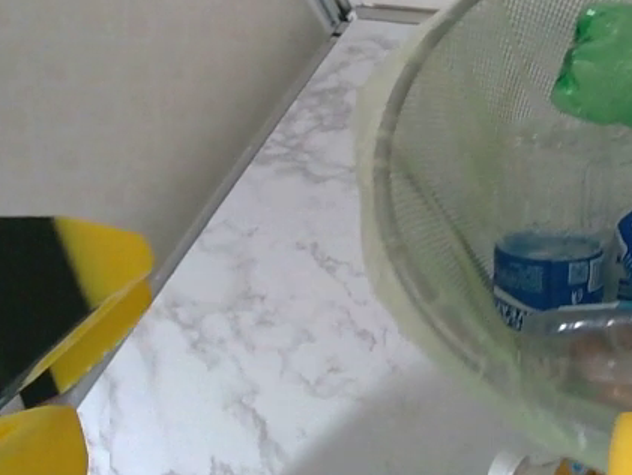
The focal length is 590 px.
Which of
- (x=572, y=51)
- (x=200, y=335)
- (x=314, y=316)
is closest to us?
(x=572, y=51)

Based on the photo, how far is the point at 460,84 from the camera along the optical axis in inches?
12.11

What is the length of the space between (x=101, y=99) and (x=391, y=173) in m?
0.503

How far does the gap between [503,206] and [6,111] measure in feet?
1.654

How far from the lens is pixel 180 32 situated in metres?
0.716

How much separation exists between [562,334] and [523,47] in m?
0.156

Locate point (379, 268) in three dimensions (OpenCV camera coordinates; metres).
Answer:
(0.026, 0.012, 0.239)

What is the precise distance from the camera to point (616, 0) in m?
0.303

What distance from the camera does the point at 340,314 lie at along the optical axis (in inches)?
22.68

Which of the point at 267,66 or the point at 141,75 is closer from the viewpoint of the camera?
the point at 141,75

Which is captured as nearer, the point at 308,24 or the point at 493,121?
the point at 493,121

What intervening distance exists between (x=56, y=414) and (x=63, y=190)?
0.633 meters

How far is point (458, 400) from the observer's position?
0.482m

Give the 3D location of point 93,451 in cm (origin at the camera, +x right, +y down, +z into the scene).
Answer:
(-23.2, 22.3, 63.5)

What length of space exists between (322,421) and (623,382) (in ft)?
1.031

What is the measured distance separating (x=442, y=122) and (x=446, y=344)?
0.140 m

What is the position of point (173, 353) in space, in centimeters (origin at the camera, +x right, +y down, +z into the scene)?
(-15.4, 12.6, 65.3)

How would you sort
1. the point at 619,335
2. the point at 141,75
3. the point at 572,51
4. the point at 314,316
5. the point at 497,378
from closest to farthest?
1. the point at 497,378
2. the point at 619,335
3. the point at 572,51
4. the point at 314,316
5. the point at 141,75

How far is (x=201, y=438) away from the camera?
0.581m

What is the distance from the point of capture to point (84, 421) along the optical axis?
664mm

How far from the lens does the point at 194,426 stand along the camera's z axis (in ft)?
1.944

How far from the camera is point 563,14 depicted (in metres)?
0.309
